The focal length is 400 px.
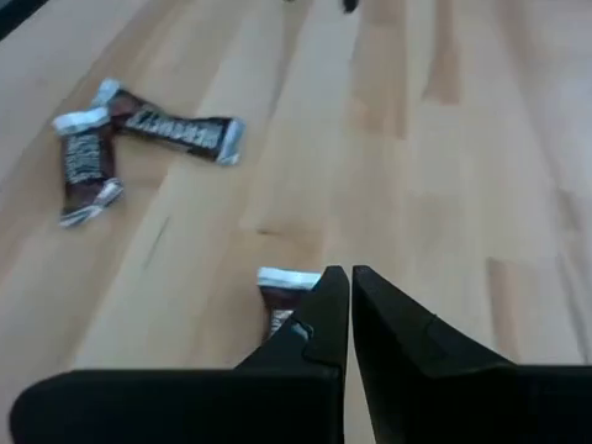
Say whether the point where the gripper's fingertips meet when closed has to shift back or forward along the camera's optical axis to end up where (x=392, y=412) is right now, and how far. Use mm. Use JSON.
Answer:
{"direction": "back", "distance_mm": 38}

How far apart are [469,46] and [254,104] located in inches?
8.06

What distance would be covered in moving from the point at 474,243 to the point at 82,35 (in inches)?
11.57

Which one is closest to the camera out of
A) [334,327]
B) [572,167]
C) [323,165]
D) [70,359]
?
[334,327]

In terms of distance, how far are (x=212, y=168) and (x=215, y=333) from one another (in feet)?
0.311

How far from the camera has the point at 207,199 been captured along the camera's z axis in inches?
8.45

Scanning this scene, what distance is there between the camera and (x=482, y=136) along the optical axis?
10.56 inches

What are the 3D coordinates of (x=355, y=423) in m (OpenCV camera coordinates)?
(0.024, 0.080, 0.158)

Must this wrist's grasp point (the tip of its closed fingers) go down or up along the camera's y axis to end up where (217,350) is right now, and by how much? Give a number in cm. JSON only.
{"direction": "down", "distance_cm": 3.6}

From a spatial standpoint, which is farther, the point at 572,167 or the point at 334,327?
the point at 572,167

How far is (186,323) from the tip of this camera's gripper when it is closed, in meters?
0.096

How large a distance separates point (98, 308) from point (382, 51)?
0.892ft

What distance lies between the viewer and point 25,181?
0.209 metres

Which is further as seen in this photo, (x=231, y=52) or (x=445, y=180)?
(x=231, y=52)

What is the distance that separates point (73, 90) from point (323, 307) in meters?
0.244

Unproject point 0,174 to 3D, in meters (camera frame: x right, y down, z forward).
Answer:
(-0.149, -0.024, 0.210)

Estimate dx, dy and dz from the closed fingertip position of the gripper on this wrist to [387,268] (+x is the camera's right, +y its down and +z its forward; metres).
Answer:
(0.030, 0.005, 0.092)

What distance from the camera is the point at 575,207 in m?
0.238

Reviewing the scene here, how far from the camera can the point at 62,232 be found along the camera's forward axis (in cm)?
19.5

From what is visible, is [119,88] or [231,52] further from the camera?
[231,52]

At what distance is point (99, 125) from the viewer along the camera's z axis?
226 mm

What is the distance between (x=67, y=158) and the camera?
20.7cm

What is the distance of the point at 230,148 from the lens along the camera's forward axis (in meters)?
0.224

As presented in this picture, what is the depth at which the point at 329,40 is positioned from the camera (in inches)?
12.47

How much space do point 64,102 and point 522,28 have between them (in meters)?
0.389

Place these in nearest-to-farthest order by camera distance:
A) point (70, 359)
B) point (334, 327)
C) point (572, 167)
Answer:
1. point (334, 327)
2. point (70, 359)
3. point (572, 167)

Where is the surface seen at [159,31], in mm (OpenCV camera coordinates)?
(-100, -140, 299)
